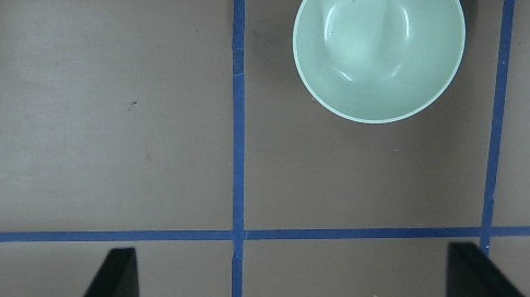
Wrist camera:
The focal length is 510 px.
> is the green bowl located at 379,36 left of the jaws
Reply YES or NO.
NO
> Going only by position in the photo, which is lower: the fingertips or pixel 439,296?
pixel 439,296
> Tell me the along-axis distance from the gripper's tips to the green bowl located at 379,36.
29.3 centimetres
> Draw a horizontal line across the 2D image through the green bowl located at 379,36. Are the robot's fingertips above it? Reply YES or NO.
NO
